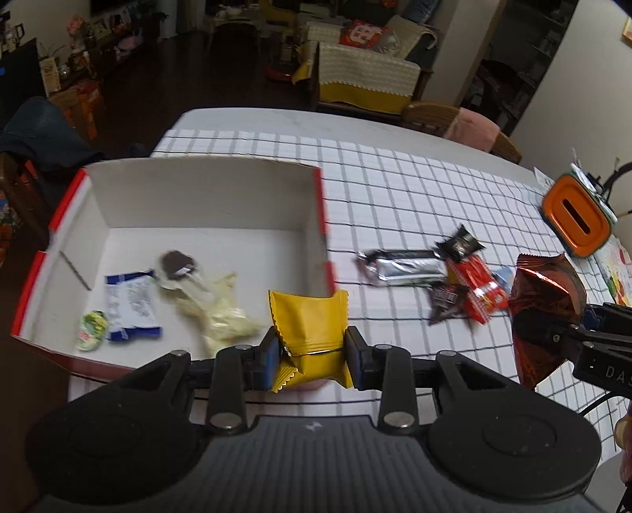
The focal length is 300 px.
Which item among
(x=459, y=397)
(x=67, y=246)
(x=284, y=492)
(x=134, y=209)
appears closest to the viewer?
(x=284, y=492)

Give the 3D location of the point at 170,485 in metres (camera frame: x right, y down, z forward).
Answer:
(-0.025, 0.040, 0.037)

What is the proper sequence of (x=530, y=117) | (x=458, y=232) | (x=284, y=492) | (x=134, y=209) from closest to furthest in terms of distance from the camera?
(x=284, y=492) → (x=134, y=209) → (x=458, y=232) → (x=530, y=117)

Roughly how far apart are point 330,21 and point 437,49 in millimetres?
1774

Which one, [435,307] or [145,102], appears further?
[145,102]

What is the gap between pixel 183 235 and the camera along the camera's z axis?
14.06 inches

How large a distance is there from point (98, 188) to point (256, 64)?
3.018 metres

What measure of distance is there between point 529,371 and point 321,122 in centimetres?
58.0

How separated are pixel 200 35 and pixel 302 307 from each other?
4806 millimetres

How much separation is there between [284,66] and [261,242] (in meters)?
2.632

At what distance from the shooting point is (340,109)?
1.948 metres

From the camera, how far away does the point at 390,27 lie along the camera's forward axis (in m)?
1.828

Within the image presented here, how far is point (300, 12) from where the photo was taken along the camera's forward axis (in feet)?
10.781

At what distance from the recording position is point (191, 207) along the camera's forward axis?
0.338 m

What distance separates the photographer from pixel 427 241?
434 millimetres

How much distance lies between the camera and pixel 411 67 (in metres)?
1.631

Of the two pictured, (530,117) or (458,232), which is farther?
(530,117)

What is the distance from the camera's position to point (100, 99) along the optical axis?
1.614 metres

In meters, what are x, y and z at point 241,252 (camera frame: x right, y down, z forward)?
(-0.088, -0.013, 0.359)

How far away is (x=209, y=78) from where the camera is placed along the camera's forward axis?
220.4cm

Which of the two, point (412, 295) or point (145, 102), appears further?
point (145, 102)

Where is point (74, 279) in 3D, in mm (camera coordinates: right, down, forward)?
(-268, 19, 252)

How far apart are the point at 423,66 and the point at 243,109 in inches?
74.22
